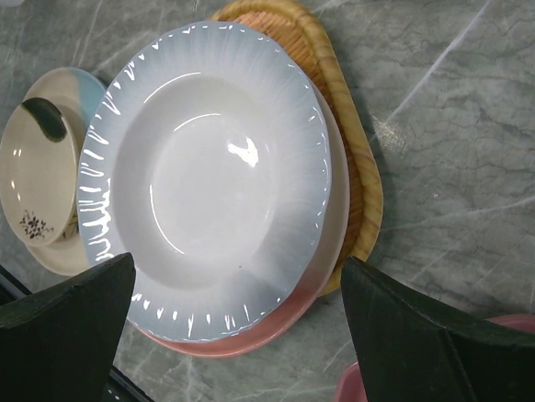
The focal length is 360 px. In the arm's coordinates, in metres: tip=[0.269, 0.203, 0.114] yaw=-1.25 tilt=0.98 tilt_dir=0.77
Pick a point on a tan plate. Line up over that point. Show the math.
Tan plate: at (282, 18)
Going straight down, the gripper lands at: (274, 255)
Offset right in the image ≈ -0.020 m, ignoring height (the point only appears right of the landing spot because of the viewpoint)
Offset up in the image ≈ 0.139 m
Image right, in the arm's axes = (cos(yaw), sin(yaw)) = (cos(-1.25), sin(-1.25)) = (0.315, -0.949)
Image up, in the arm's axes = (-sin(yaw), cos(yaw)) = (0.949, 0.315)
Move = offset right × image right + offset up × image up = -0.020 × (0.315, -0.949) + 0.139 × (0.949, 0.315) = (0.126, 0.063) m
Goal = tip + move = (0.269, 0.203) + (0.126, 0.063) = (0.395, 0.266) m
Length of the move = √(0.126² + 0.063²) = 0.141 m
Already lined up (within 0.02 m)? 0.141 ≥ 0.02, so no
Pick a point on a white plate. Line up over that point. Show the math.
White plate: at (207, 144)
Going straight down, the gripper lands at: (274, 255)
Offset right in the image ≈ -0.063 m
Offset up in the image ≈ 0.063 m
Image right, in the arm's axes = (cos(yaw), sin(yaw)) = (cos(-1.25), sin(-1.25)) = (0.315, -0.949)
Image up, in the arm's axes = (-sin(yaw), cos(yaw)) = (0.949, 0.315)
Move = offset right × image right + offset up × image up = -0.063 × (0.315, -0.949) + 0.063 × (0.949, 0.315) = (0.040, 0.080) m
Goal = tip + move = (0.269, 0.203) + (0.040, 0.080) = (0.309, 0.283) m
Length of the move = √(0.040² + 0.080²) = 0.089 m
Already lined up (within 0.02 m)? 0.089 ≥ 0.02, so no
